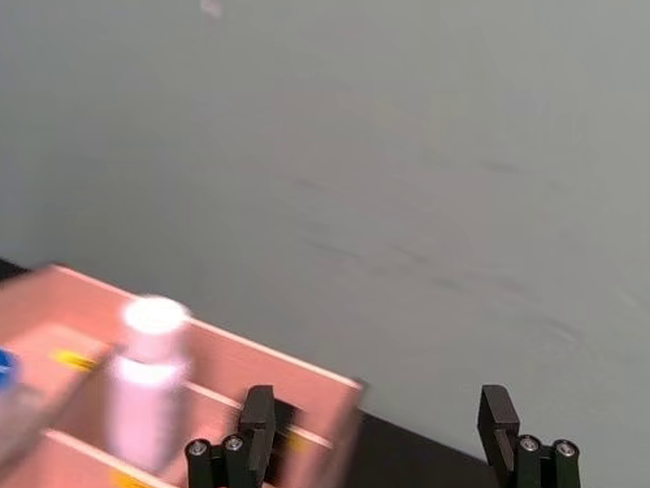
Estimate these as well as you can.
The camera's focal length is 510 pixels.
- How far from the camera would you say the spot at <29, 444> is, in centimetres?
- Estimated at 30.8cm.
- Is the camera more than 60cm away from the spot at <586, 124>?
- nope
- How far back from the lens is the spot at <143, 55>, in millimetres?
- Somewhere near 537mm.
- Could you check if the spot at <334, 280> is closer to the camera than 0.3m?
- nope
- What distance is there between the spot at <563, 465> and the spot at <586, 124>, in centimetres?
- Estimated: 35.6cm.
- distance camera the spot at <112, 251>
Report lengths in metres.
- That's 0.631m.
